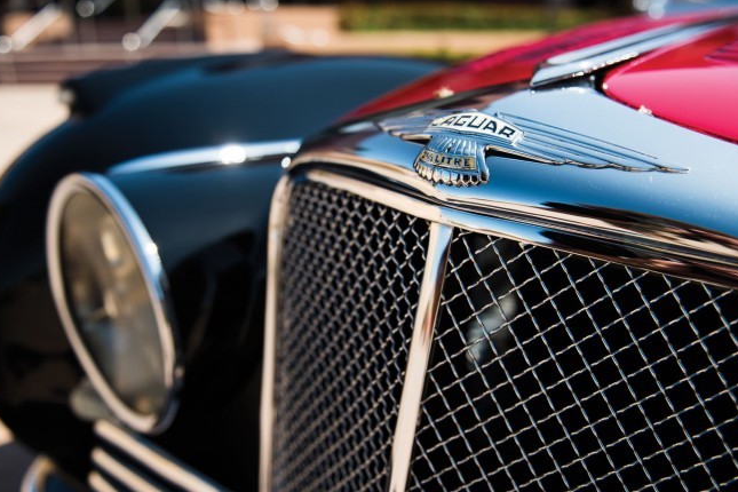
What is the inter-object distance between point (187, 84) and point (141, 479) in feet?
3.45

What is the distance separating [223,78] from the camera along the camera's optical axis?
194cm

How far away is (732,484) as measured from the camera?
0.97 metres

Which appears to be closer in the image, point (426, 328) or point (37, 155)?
point (426, 328)

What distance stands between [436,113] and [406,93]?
11.3 inches

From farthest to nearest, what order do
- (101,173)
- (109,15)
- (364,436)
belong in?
(109,15) > (101,173) > (364,436)

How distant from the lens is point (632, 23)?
6.23 feet

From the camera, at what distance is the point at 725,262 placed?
83 centimetres

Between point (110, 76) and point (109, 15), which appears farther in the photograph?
point (109, 15)

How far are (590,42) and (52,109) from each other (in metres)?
9.89

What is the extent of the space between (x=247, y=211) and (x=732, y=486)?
1.04m

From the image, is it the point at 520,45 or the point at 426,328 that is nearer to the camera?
the point at 426,328

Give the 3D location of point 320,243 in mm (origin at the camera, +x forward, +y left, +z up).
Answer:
(1325, 93, 5)

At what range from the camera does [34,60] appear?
44.7 feet

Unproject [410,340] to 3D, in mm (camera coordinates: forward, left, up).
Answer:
(1150, -69, -158)

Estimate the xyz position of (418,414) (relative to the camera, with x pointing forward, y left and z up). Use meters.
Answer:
(1.14, -0.08, -0.28)

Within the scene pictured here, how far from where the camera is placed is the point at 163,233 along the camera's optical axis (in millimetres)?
1451

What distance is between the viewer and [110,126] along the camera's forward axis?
1738mm

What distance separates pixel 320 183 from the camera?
1.29 m

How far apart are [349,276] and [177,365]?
0.44 meters

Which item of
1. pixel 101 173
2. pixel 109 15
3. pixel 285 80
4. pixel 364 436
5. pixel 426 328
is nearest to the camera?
pixel 426 328

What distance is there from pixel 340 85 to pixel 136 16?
62.5ft

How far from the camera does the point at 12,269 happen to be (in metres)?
1.64
